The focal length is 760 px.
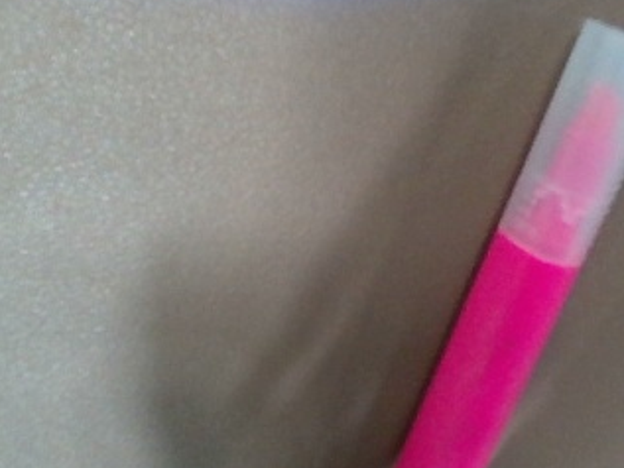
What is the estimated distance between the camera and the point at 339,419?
142mm

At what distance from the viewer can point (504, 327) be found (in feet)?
0.41

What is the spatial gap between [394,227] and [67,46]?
0.06 m

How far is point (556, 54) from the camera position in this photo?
117 mm

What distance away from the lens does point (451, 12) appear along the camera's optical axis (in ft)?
0.38

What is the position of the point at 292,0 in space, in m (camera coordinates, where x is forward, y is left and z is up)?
(0.117, 0.002, 0.034)

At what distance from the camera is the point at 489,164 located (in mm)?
123

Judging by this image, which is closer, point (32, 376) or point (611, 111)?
point (611, 111)

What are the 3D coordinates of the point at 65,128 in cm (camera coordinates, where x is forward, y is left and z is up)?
(12.6, 3.7, 1.6)

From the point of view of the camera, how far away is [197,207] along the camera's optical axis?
0.424 ft

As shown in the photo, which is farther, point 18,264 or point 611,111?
point 18,264

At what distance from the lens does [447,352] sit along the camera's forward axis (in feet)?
0.43

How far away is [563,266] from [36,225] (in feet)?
0.28

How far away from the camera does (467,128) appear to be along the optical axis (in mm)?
122

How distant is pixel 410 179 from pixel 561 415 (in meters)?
0.06

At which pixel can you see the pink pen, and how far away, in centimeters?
(487,386), 12.7 centimeters

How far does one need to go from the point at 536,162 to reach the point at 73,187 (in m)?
0.07
